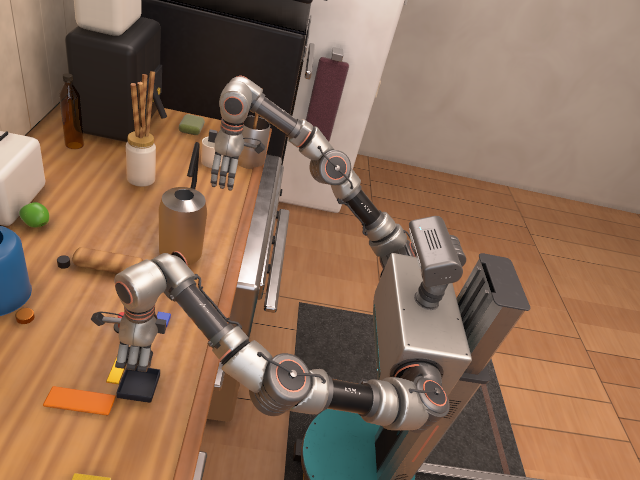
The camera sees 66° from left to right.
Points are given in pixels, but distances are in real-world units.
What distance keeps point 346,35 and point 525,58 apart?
1673mm

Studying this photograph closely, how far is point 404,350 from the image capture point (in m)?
1.183

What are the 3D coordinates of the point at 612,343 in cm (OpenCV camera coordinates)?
(178.7, 63.2, 303.5)

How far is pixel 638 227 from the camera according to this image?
4263mm

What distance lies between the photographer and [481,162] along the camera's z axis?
417.3 centimetres

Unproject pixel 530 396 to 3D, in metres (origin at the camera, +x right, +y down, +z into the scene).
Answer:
(1.091, 0.811, 2.574)

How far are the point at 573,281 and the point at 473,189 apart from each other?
3.601 ft

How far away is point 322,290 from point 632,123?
2.936 meters

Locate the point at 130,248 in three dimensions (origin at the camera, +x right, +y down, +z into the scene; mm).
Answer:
(-570, 26, 1495)

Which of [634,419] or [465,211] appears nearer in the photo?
[634,419]

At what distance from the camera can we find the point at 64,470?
0.990 meters

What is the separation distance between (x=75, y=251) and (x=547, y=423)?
7.498 ft

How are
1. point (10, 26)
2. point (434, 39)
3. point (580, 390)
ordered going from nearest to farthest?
1. point (10, 26)
2. point (580, 390)
3. point (434, 39)

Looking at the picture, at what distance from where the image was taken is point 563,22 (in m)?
3.458

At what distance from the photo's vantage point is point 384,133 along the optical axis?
4.030 m

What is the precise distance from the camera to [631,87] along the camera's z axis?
12.249 ft

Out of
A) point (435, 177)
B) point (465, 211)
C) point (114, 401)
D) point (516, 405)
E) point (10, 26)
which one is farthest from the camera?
point (435, 177)

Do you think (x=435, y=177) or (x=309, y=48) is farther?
(x=435, y=177)

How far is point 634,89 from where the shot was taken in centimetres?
374.2

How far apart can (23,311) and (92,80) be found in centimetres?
90.2

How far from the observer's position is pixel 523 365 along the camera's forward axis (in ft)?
8.960

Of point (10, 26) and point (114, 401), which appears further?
point (10, 26)

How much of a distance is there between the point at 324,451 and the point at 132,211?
109.7 centimetres
